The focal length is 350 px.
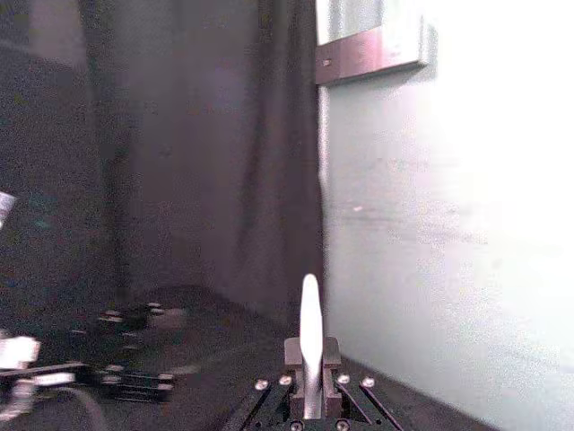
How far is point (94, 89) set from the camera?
669mm

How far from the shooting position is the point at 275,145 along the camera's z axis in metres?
0.86

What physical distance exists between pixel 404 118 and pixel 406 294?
37.7 centimetres

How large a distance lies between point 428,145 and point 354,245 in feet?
0.95

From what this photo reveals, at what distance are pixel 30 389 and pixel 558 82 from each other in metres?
0.77

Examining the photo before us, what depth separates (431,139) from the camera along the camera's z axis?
2.291ft

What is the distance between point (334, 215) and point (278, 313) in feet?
0.97

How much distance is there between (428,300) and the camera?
0.74 m

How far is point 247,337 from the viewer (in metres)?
0.58

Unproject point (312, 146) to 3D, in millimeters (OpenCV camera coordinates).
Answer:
(64, -171, 872)

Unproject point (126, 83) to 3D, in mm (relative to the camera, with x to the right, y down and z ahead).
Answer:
(-317, -263, 698)

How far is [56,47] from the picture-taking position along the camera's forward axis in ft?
2.04

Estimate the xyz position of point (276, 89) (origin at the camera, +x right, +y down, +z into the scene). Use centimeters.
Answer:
(-2.3, -30.3, 84.1)

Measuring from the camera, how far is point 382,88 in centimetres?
76.4

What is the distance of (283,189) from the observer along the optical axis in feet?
2.88

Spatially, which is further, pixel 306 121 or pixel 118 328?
pixel 306 121

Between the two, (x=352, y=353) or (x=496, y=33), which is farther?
(x=352, y=353)

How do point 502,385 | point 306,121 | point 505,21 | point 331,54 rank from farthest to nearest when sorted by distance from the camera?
point 306,121 > point 331,54 > point 502,385 > point 505,21

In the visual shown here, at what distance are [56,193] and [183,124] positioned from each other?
0.28 metres

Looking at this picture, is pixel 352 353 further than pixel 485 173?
Yes

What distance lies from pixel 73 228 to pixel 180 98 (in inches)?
13.52

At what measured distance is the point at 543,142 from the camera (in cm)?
56.9

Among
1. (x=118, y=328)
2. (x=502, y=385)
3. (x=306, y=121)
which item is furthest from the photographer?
(x=306, y=121)
